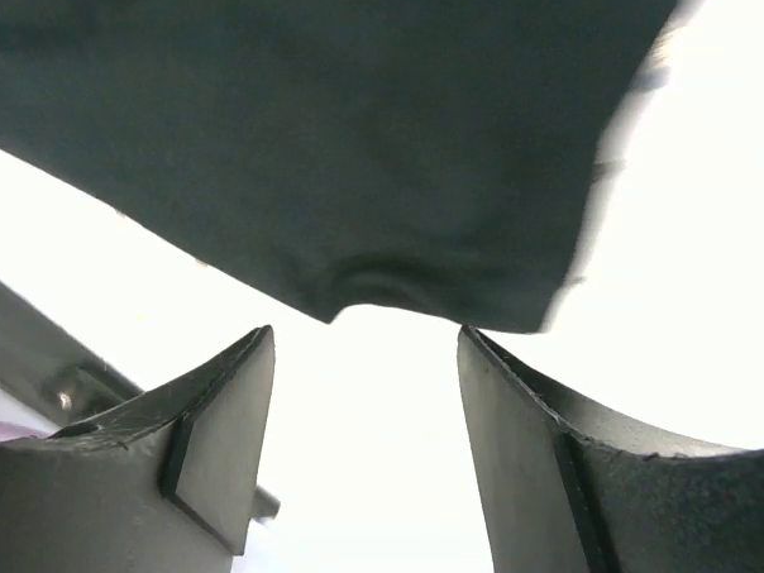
### how far forward along the tool axis is the fabric at column 349, row 135 relative to the finger tips
[1] 0.13 m
[2] 0.07 m
[2] 0.07 m

